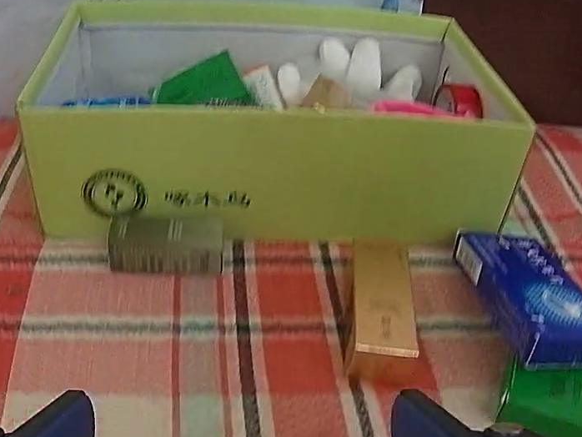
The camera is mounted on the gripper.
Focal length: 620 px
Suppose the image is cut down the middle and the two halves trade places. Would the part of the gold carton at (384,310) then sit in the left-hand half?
yes

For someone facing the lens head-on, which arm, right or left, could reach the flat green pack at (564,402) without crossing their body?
left

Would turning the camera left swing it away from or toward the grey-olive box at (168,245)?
toward

